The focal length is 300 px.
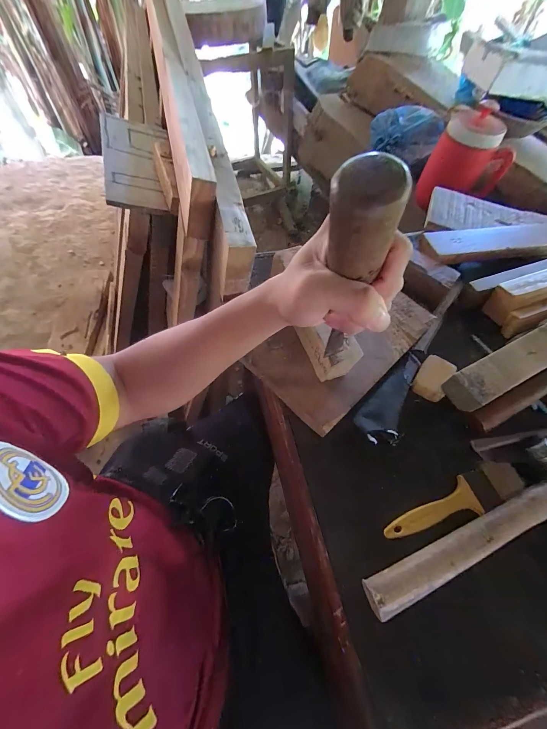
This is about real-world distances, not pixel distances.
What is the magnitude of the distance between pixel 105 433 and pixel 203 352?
0.446 ft

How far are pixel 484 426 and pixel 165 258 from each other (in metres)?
0.686

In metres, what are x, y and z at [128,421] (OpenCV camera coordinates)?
(-0.160, 0.063, 0.326)

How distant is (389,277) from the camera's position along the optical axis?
0.175m

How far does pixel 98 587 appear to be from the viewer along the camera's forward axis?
215mm

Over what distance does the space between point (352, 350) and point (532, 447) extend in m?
0.246

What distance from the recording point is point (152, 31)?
3.519 feet

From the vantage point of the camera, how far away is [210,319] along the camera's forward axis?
26.5 centimetres

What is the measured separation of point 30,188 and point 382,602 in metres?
2.599

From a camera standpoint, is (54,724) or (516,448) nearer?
(54,724)

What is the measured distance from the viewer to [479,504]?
337 millimetres

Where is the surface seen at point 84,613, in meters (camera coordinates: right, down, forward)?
(-0.126, 0.165, 0.197)

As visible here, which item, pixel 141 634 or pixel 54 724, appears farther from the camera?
pixel 141 634

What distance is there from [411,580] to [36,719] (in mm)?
293

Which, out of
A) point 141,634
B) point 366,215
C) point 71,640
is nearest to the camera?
point 366,215

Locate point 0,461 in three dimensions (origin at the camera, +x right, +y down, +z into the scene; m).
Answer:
(-0.168, 0.060, 0.182)

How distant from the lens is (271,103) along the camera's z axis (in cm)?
144.5

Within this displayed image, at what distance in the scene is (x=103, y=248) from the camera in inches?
59.72

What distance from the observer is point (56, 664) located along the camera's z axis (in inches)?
6.50

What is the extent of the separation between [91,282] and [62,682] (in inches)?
57.41

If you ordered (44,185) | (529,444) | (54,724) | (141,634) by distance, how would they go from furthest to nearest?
1. (44,185)
2. (529,444)
3. (141,634)
4. (54,724)

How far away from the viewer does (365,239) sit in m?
0.137
